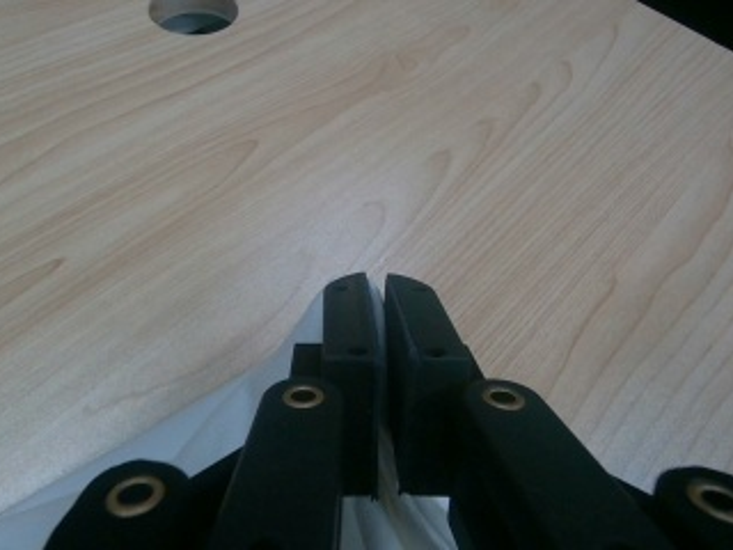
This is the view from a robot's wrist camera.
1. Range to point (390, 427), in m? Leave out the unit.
0.087
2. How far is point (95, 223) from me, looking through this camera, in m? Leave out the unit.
0.191
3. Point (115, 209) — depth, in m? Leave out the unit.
0.196
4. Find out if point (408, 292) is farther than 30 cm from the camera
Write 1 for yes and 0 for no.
0
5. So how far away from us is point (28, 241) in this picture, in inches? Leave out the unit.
7.1
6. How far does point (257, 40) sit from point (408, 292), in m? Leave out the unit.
0.223
